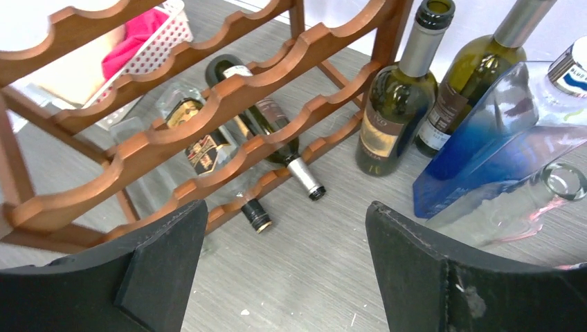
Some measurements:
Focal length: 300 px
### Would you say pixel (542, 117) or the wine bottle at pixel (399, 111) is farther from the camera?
The more distant is the wine bottle at pixel (399, 111).

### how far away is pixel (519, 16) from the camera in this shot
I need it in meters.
0.273 m.

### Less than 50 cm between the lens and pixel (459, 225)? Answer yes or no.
yes

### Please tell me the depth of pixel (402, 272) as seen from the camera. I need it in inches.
Depth: 4.0 in.

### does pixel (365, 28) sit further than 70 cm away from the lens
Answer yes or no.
no

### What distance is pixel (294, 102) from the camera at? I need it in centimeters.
Somewhere near 56.2 cm.

